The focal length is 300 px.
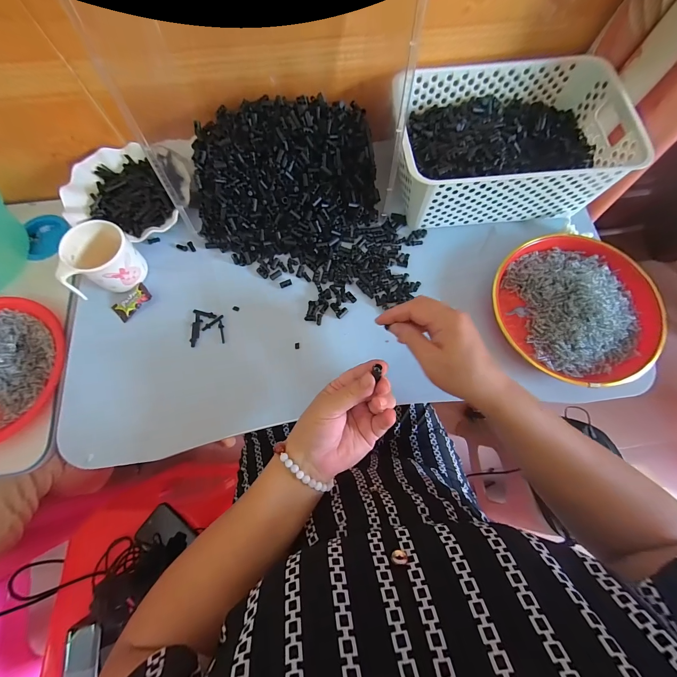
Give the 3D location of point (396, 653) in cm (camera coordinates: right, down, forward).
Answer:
(3.4, 18.1, 17.1)

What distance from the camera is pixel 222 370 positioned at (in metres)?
0.414

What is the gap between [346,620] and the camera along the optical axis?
18.6 centimetres

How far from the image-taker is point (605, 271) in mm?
430

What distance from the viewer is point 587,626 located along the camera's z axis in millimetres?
174

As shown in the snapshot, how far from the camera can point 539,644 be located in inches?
6.68

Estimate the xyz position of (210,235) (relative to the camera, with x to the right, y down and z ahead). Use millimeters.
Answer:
(-195, -156, 454)

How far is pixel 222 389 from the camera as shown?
0.409 m

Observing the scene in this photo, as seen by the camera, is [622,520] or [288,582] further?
[622,520]

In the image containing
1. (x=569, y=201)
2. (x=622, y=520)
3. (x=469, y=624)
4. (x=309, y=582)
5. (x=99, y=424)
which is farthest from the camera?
(x=569, y=201)

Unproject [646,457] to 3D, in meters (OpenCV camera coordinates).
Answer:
(1.322, 0.511, 1.278)

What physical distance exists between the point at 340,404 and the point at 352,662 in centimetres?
16.2

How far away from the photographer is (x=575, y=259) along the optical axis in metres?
0.450

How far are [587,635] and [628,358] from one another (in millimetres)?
371

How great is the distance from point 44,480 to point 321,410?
2.325 ft

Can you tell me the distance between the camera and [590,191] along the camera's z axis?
0.415m

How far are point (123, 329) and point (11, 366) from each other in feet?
0.647

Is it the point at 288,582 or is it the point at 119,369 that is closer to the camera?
the point at 288,582

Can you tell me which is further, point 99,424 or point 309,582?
point 99,424

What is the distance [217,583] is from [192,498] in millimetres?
804

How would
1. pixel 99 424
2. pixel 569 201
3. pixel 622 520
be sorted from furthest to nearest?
pixel 569 201 > pixel 99 424 > pixel 622 520

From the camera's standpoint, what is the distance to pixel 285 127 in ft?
1.357

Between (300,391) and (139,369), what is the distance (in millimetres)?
216
